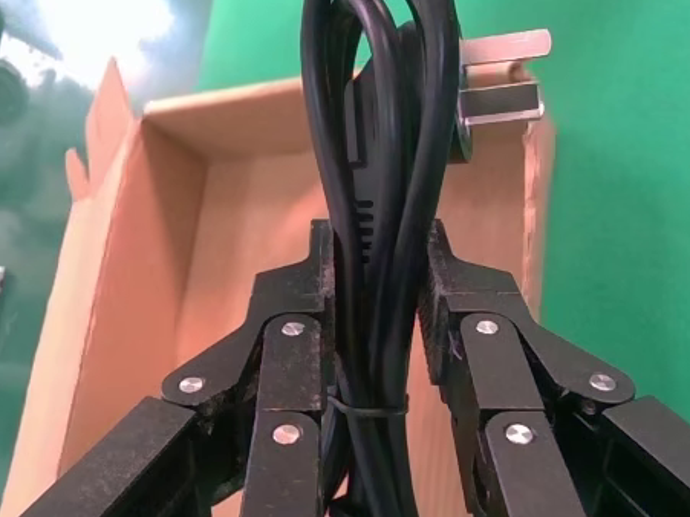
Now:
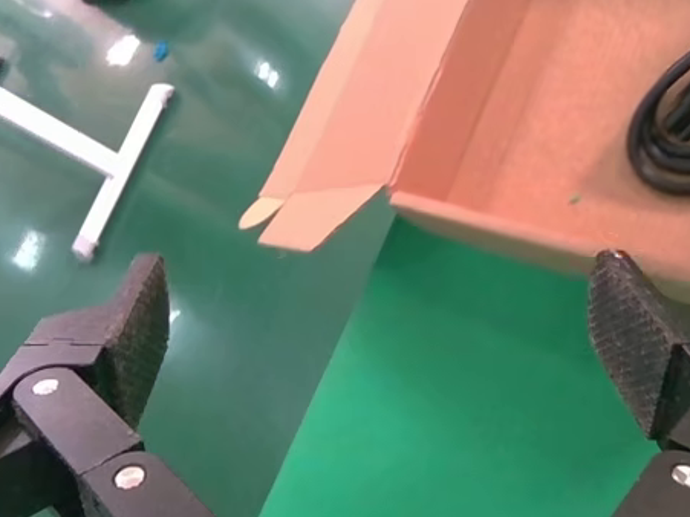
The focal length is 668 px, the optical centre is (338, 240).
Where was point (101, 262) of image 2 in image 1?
out of view
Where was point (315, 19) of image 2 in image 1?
hidden
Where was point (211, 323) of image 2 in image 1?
out of view
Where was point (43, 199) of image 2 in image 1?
out of view
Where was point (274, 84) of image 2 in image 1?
hidden
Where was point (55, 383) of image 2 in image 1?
on the gripper
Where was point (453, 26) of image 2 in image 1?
[69, 420]
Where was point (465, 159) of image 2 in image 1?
out of view
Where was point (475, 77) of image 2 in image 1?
hidden
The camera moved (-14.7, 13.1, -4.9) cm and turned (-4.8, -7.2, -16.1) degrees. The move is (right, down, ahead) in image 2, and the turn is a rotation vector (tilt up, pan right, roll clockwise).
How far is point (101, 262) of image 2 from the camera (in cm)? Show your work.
Match in image 1: out of view, so can't triangulate
Depth by eye ≈ 170.1 cm
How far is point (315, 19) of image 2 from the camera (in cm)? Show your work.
Match in image 1: hidden, so can't triangulate
Depth by eye ≈ 162.0 cm
